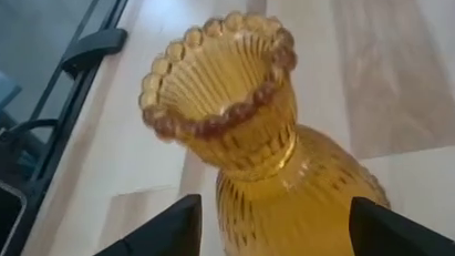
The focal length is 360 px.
> How far the fingers are from the short amber-gold cone-shaped holder @ (x=216, y=98)?
About 3.9 cm.
